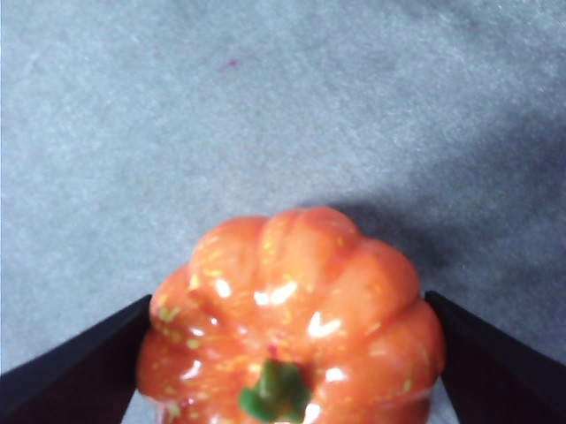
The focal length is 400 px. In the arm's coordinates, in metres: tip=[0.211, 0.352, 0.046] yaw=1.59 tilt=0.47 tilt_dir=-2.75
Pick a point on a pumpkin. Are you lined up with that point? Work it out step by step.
Pumpkin: at (294, 320)
Where the gripper would land: (293, 306)
Error right in the image ≈ 0.007 m
Error up in the image ≈ 0.004 m
Image right, in the arm's axes = (cos(yaw), sin(yaw)) = (cos(1.59), sin(1.59)) = (-0.019, 1.000)
Image up, in the arm's axes = (-sin(yaw), cos(yaw)) = (-1.000, -0.019)
Move = error right · image right + error up · image up = 0.007 · (-0.019, 1.000) + 0.004 · (-1.000, -0.019) = (-0.004, 0.007) m
New position = tip + move = (0.211, 0.352) + (-0.004, 0.007) = (0.207, 0.359) m
Length of the move = √((-0.004)² + 0.007²) = 0.008 m
Lined up (within 0.02 m)? 0.008 < 0.02, so yes
